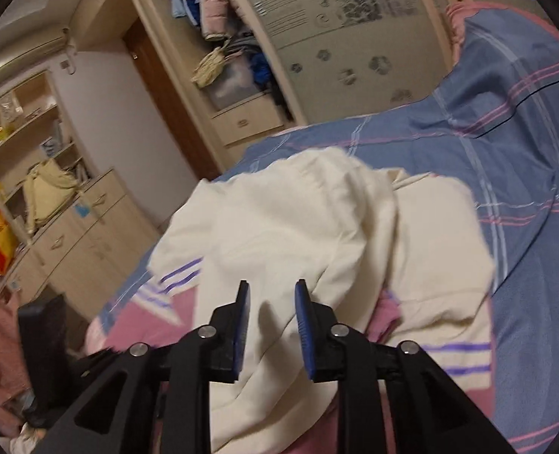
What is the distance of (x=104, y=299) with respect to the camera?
1.160 meters

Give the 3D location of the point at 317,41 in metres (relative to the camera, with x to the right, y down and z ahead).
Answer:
(0.171, -0.807, 0.767)

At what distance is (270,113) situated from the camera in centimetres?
115.4

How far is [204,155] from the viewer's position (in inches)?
82.91

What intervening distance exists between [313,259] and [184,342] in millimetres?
106

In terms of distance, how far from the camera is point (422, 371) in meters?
0.057

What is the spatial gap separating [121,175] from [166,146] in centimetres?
57.2

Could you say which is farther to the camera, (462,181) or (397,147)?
(397,147)

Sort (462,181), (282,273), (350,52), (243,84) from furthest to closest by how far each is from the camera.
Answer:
(243,84) > (350,52) > (462,181) > (282,273)

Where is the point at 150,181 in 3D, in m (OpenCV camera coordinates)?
(-1.193, -0.428, 1.907)

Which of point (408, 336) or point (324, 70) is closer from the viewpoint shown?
point (408, 336)

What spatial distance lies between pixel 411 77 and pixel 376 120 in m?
0.343

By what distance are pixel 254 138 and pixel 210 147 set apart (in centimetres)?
28.4

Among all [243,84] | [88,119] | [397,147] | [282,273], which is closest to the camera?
[282,273]

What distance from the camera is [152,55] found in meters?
1.477

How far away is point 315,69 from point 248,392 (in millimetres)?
1117

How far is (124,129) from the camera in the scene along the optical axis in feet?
5.351

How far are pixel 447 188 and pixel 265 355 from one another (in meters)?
0.290

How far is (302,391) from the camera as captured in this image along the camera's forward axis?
125mm

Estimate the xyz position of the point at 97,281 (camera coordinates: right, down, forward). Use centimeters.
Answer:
(-116.2, 34.9, 113.2)

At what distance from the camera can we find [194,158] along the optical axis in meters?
2.186

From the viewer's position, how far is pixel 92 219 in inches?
43.84

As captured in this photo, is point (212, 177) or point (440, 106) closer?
point (440, 106)
